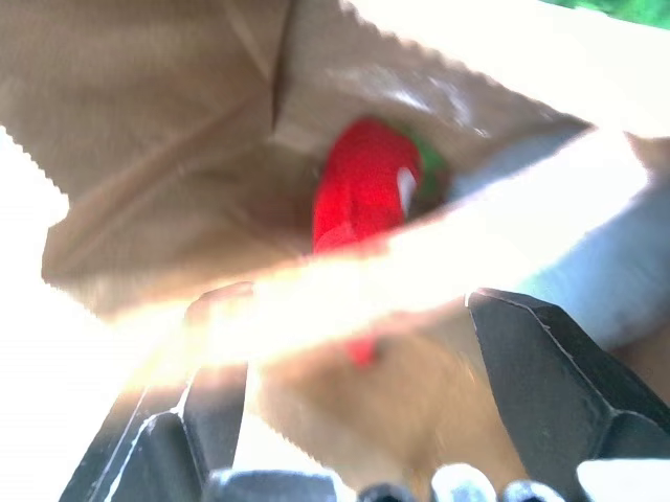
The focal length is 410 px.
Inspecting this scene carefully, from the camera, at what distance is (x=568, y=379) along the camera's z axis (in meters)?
0.068

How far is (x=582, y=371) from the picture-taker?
6.6 cm

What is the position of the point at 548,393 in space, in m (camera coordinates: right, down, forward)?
(0.040, 0.026, 0.074)

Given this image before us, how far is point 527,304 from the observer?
0.081 m

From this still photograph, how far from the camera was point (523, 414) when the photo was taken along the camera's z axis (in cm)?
8.3

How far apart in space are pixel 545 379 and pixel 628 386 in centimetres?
1.4

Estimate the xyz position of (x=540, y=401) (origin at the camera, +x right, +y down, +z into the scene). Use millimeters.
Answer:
(40, 28, 77)

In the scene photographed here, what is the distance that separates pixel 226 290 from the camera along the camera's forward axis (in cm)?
9.1

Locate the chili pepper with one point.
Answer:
(360,192)

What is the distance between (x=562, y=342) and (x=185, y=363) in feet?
0.214

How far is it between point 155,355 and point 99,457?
1.8 centimetres

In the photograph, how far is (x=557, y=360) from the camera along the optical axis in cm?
7.1

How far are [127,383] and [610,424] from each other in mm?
75

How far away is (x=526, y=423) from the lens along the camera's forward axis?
82 mm

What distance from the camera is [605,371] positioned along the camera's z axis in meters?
0.066
